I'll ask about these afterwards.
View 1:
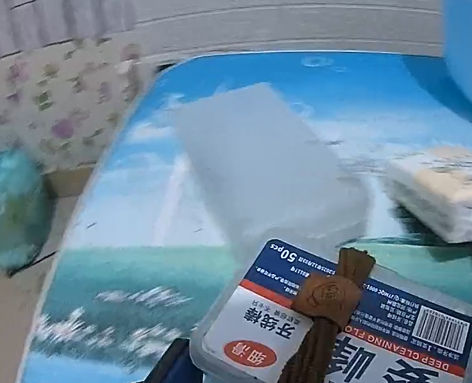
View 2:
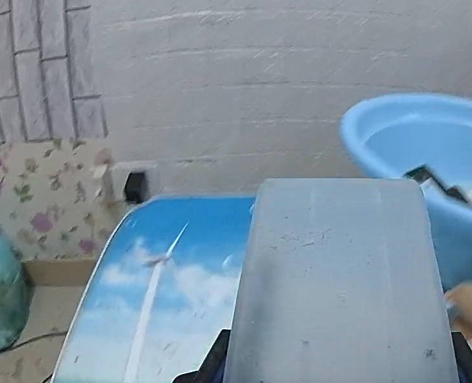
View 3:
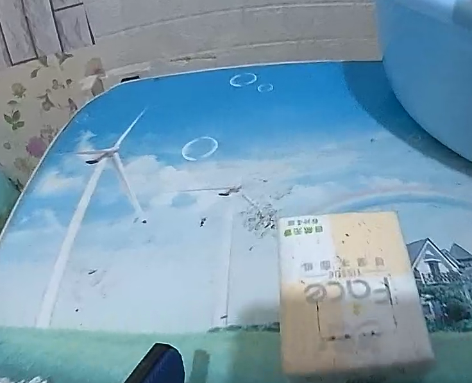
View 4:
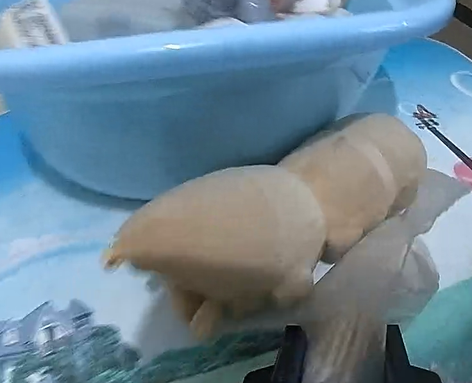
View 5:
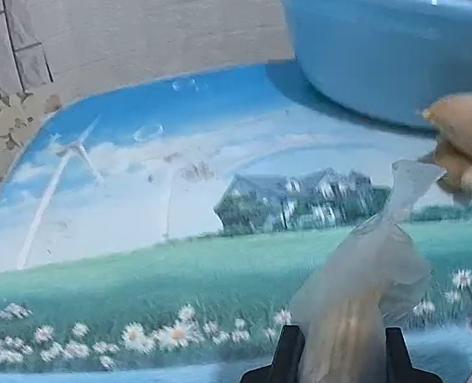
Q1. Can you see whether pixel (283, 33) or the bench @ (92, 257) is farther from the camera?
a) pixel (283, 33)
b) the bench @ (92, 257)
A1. a

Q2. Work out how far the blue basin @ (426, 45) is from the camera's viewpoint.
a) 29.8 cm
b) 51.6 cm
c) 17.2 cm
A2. c

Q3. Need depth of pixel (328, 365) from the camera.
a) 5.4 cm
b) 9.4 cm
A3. b

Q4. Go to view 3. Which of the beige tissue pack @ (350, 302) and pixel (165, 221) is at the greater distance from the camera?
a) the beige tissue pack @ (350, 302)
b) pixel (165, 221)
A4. b

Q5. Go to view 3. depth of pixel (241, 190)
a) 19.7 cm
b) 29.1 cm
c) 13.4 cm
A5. a

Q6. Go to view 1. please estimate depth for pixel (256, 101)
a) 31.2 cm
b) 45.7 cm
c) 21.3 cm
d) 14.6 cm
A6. c

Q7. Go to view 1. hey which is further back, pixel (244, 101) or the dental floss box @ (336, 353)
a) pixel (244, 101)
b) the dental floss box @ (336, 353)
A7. a

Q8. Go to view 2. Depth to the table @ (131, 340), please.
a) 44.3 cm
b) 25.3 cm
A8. b

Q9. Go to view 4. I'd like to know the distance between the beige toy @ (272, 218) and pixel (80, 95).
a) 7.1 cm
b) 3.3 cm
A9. a

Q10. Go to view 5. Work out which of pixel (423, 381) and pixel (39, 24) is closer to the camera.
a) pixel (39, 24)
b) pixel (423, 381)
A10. b

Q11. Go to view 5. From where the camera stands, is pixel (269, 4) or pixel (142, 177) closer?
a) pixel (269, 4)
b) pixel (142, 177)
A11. b

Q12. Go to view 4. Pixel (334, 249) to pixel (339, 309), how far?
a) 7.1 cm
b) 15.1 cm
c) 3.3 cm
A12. c

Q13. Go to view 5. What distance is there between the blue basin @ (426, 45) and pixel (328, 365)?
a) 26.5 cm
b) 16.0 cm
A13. b

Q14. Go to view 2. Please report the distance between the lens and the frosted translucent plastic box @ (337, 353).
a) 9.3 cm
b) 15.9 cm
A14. a

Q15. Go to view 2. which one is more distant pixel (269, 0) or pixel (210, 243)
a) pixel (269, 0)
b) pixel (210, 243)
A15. a

